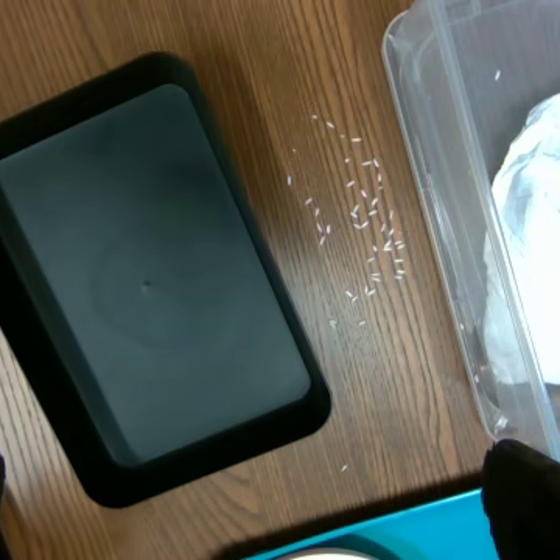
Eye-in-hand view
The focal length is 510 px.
| fingertip move to the shallow black rectangular tray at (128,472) | 9.1 centimetres to the left, 23.3 centimetres down, 21.6 centimetres forward |
